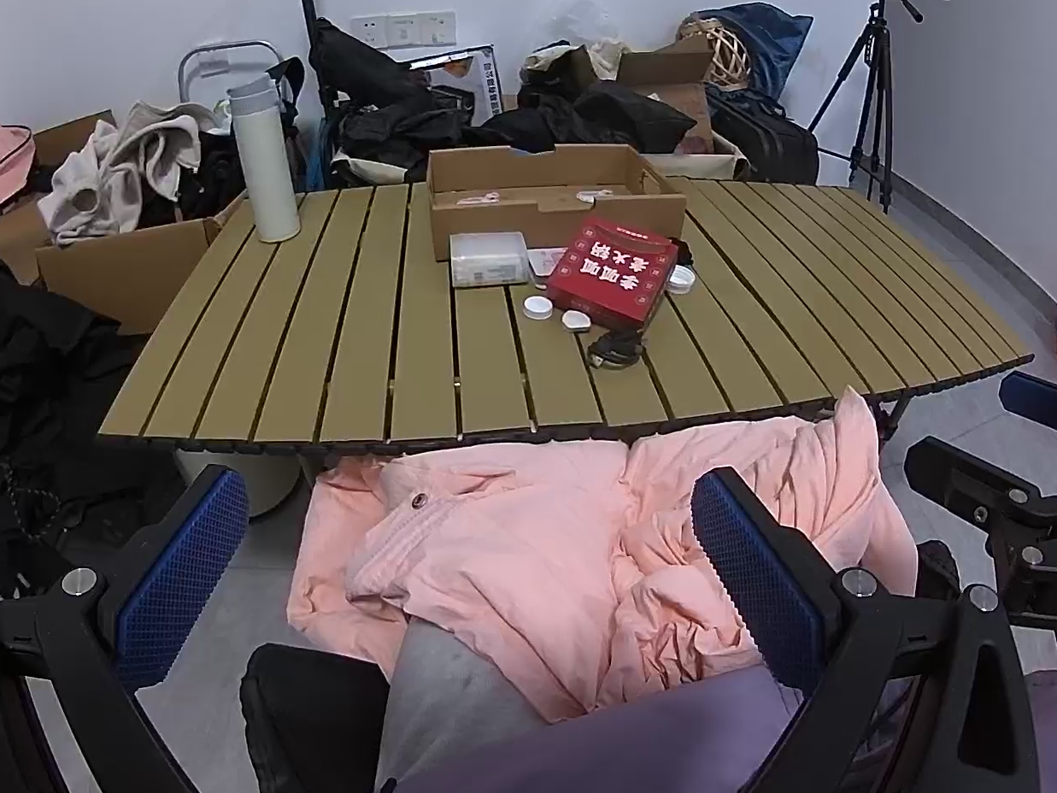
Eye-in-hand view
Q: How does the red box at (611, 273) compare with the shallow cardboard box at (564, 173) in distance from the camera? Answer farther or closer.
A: closer
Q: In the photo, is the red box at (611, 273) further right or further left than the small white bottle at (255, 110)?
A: right
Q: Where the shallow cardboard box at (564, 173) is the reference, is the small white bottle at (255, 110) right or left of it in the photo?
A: left
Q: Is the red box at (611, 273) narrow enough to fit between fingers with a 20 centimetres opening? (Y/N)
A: Y
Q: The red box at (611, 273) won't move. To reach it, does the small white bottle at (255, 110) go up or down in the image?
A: down
